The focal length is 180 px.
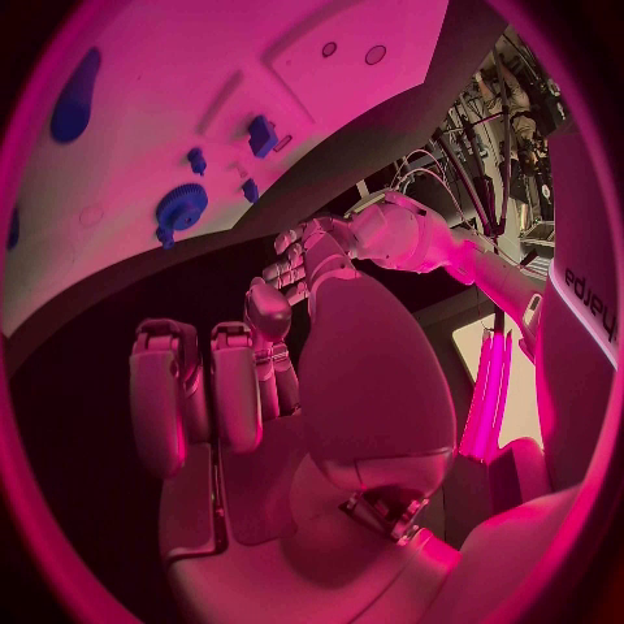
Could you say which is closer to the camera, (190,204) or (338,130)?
(190,204)

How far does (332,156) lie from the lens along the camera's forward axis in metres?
0.277

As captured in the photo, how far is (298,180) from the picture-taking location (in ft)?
1.026

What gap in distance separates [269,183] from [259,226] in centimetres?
21.1

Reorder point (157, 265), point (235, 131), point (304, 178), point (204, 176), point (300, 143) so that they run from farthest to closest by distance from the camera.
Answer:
point (304, 178)
point (157, 265)
point (300, 143)
point (204, 176)
point (235, 131)

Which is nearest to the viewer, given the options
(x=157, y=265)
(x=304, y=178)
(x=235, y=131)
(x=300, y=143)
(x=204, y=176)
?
(x=235, y=131)

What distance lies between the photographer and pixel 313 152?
0.236m

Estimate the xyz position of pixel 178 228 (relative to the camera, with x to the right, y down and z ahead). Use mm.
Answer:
(-148, -77, 161)

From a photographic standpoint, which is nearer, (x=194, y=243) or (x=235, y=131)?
(x=235, y=131)

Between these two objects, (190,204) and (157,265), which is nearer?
(190,204)

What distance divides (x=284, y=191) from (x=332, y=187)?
0.211 metres

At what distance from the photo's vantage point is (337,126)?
0.185 m

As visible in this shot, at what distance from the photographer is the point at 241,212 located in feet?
0.959

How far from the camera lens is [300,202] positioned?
46.1 centimetres

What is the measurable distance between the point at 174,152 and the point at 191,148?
1.5 centimetres

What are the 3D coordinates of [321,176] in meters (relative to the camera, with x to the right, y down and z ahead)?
(0.032, -0.245, 0.352)

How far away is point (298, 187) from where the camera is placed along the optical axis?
1.150 ft

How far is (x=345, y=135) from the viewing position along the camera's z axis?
0.224 m

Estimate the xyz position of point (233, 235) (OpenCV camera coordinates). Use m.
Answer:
(-0.184, -0.150, 0.398)

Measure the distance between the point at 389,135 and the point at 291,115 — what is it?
27.5 centimetres

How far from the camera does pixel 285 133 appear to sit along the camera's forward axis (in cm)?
15.2

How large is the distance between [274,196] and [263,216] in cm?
7.9

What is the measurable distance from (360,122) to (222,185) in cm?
21.5
